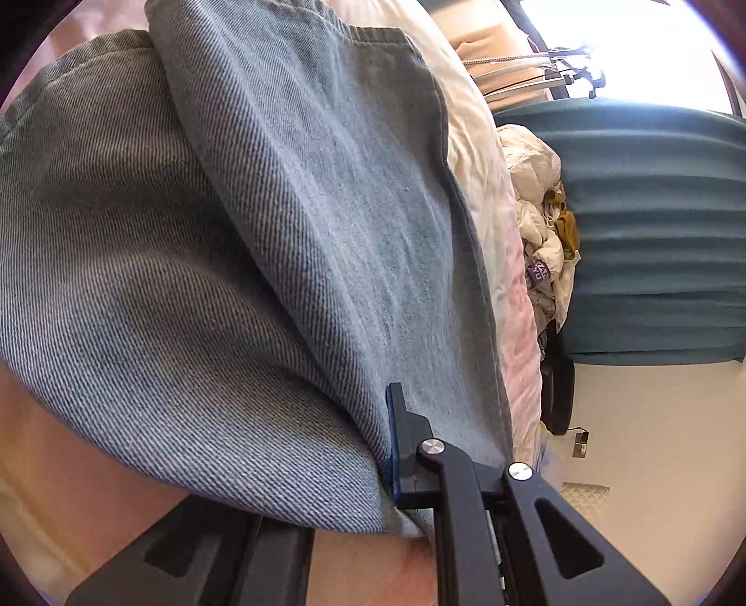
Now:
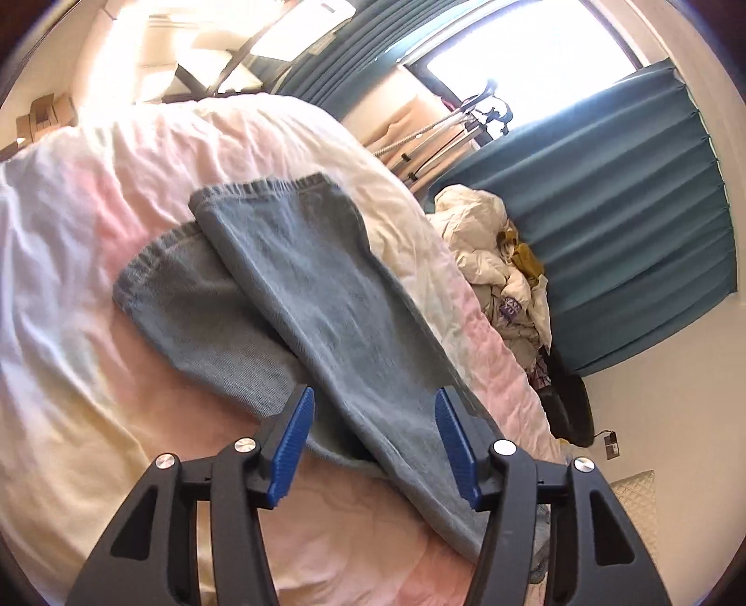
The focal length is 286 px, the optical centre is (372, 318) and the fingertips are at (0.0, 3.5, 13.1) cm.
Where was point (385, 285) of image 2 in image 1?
[454, 218]
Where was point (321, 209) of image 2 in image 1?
[388, 77]
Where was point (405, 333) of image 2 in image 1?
[459, 292]
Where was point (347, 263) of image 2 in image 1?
[411, 169]
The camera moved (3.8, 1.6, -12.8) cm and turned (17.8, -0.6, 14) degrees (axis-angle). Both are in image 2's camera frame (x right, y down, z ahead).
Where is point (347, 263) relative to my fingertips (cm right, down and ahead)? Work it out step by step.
In image 1: (411, 169)
Lens distortion: significant, but it mostly cancels in the depth
Corrected for the turn = (411, 169) rotated by (-17.8, 0.6, -14) degrees = (387, 264)
Shift in x = 387 - 347 = 40 px
Pixels from centre = 387 - 372 = 15 px
Depth = (focal length * move right - pixels from centre * move ahead) / shift = (286 * 3.8 - 15 * (-12.8)) / 40 = (1086.8 - (-192)) / 40 = 1278.8 / 40 = 32.0 cm
Right of the camera = (x - centre x) * depth / focal length = (347 - 372) * 32.0 / 286 = -2.8 cm
Down from the camera = (y - centre y) * depth / focal length = (263 - 318) * 32.0 / 286 = -6.2 cm
From the fingertips = (right, down, depth) - fingertips = (-2.8, -6.2, 32.0) - (0.0, 3.5, 13.1) = (-2.8, -9.7, 18.9) cm
Between the fingers? no
